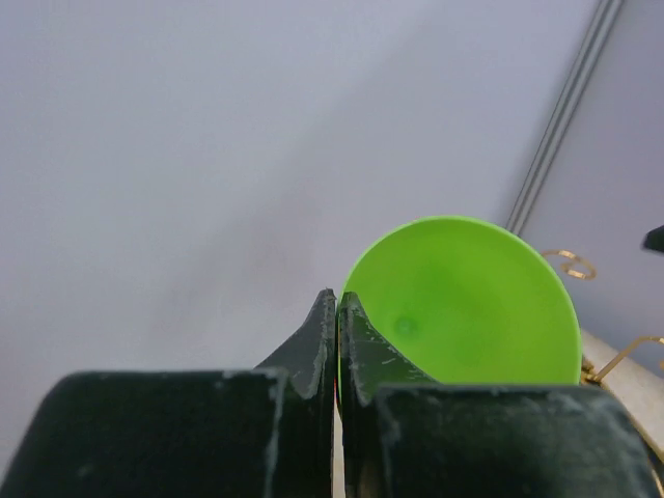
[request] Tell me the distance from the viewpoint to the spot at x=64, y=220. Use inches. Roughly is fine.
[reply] 14 inches
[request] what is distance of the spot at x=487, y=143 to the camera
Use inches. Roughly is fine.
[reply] 28 inches
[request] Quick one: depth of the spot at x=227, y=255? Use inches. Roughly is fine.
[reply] 19 inches
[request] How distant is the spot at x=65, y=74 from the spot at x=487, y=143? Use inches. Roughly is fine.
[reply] 25 inches
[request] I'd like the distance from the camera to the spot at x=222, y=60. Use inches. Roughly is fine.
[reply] 14 inches
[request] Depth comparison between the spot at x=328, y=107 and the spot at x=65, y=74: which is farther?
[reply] the spot at x=328, y=107
